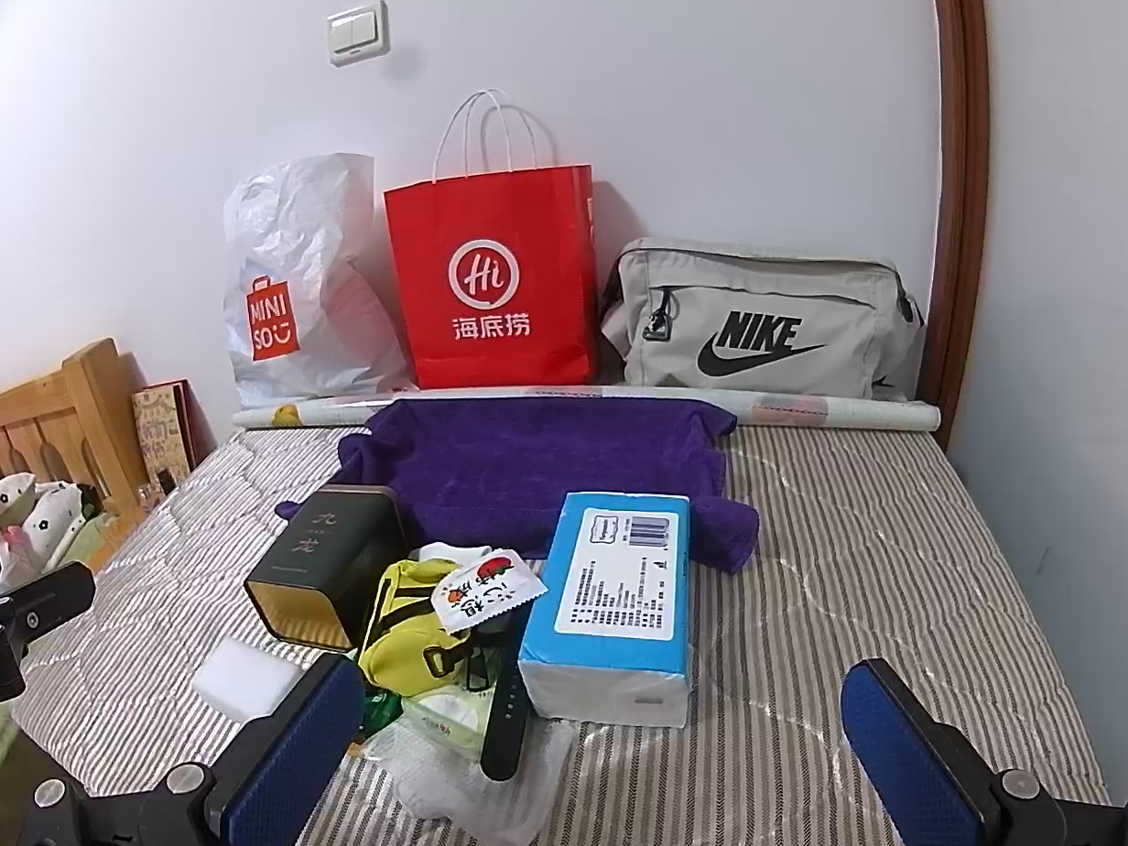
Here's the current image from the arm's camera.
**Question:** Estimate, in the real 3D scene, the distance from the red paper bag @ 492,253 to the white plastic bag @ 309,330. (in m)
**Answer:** The distance is about 0.239 meters.

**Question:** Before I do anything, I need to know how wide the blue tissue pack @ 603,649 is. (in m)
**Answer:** About 0.088 meters.

